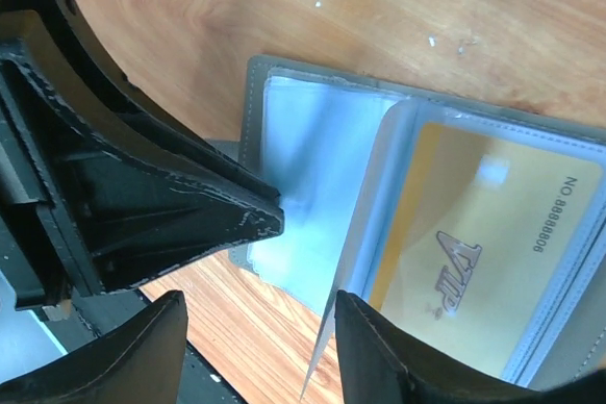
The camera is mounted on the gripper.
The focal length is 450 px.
### What side-to-side motion aligns the claw with the yellow-orange credit card @ (496, 198)?
Right: 3.5 in.

### how far till the fingertips are even with the yellow-orange credit card @ (496, 198)
Roughly 1.3 in.

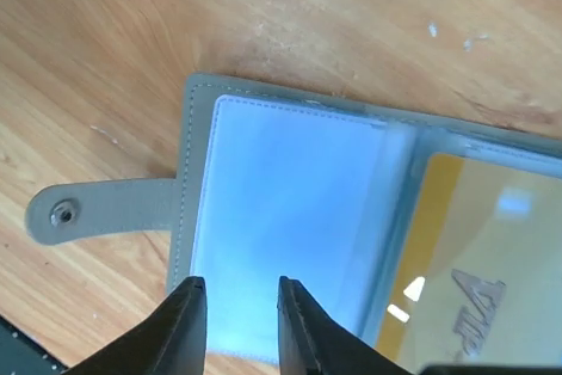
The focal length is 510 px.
### What side-to-side motion aligns the claw with the yellow credit card @ (514, 229)?
Right: 3.4 in.

### how far till the fingertips are even with the yellow credit card @ (514, 229)
Roughly 0.5 in.

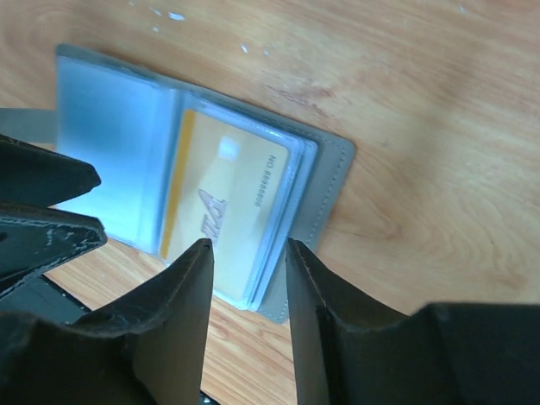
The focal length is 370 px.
### how far till the fingertips are even with the yellow-orange credit card @ (229, 168)
Roughly 1.5 in.

